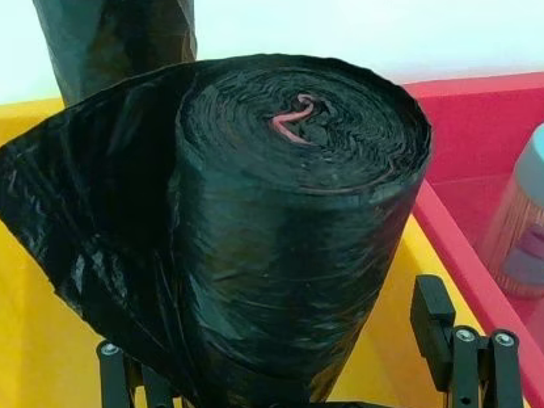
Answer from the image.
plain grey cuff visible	N
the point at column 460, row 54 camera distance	32cm
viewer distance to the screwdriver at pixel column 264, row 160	not visible
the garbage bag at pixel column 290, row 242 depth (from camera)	8cm
